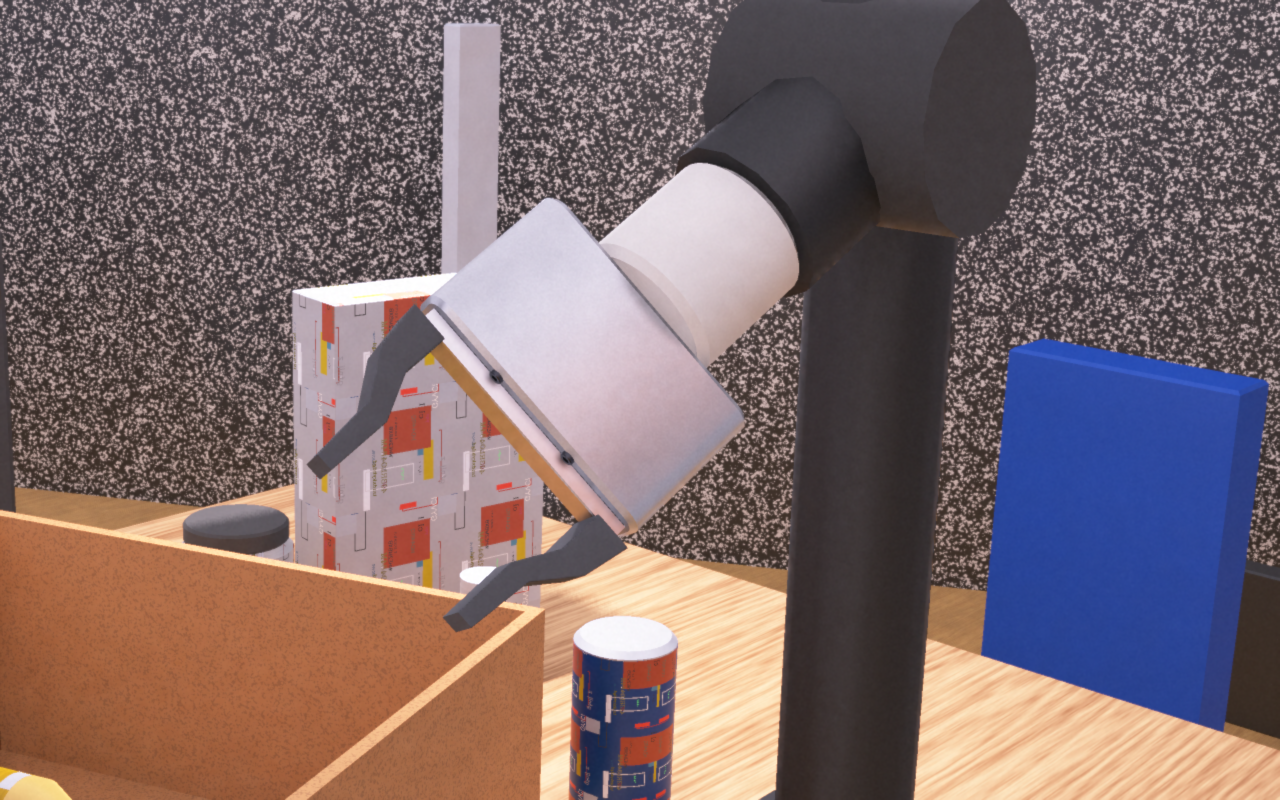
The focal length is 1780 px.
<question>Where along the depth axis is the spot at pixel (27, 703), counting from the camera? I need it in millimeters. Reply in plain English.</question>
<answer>1179mm from the camera.</answer>
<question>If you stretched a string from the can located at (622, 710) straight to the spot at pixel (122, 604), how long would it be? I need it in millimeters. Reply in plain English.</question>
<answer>~325mm</answer>
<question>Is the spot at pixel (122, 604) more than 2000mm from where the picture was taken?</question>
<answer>No</answer>
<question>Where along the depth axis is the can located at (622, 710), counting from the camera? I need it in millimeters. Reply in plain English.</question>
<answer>Depth: 1102mm.</answer>
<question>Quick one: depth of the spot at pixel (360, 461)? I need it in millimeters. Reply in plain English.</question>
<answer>Estimated at 1194mm.</answer>
